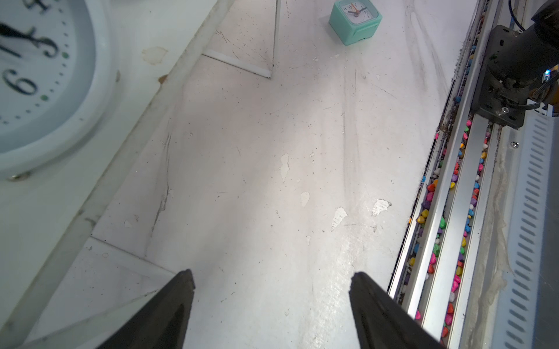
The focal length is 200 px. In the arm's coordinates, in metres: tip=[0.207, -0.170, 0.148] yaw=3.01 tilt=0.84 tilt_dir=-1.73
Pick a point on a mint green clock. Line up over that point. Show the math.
Mint green clock: at (356, 17)
Spot straight below the gripper: (272, 266)
Error right in the picture ≈ 0.134 m
Error up in the picture ≈ 0.344 m
Picture right, in the arm's axes = (cos(yaw), sin(yaw)) = (cos(3.01), sin(3.01)) = (-0.991, 0.131)
Picture up, in the arm's axes = (-sin(yaw), cos(yaw)) = (-0.131, -0.991)
Move = error right · picture right + error up · picture up = 0.134 · (-0.991, 0.131) + 0.344 · (-0.131, -0.991) = (-0.178, -0.323) m
Goal = tip + move = (0.207, -0.170) + (-0.178, -0.323) = (0.029, -0.493) m
Distance to move = √((-0.178)² + (-0.323)²) = 0.369 m
Lined up before the move (within 0.02 m)? 0.369 ≥ 0.02, so no
